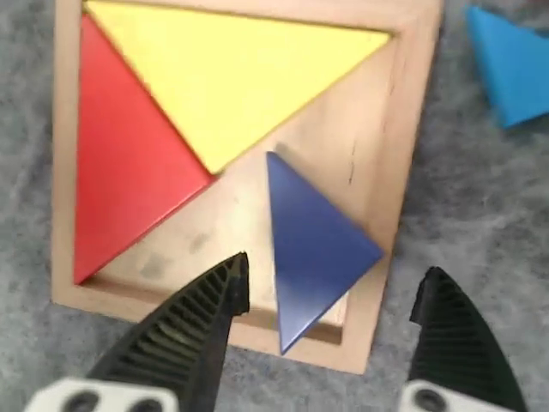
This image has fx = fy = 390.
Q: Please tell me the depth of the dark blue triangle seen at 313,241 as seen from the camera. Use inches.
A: The camera is 4.9 in from the dark blue triangle seen at 313,241.
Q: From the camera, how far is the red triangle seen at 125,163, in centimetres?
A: I'd estimate 13.3 cm.
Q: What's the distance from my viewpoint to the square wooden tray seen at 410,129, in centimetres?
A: Maybe 11.5 cm.
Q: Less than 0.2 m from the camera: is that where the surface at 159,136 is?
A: Yes.
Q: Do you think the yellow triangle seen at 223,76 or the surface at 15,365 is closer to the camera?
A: Closer: the yellow triangle seen at 223,76
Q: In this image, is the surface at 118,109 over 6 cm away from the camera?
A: Yes.
